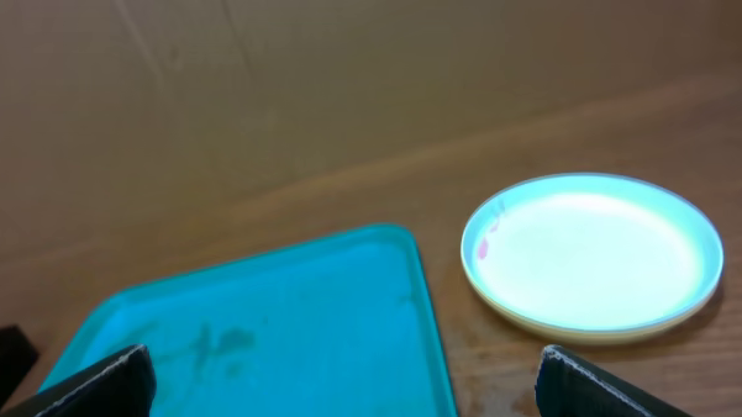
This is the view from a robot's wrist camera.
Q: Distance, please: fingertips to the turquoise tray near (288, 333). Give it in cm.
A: 30.8 cm
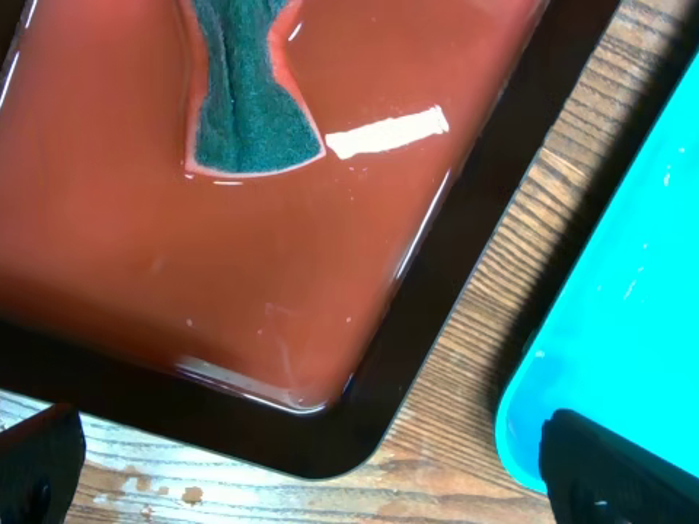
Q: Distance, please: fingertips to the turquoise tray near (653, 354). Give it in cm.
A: 24.7 cm
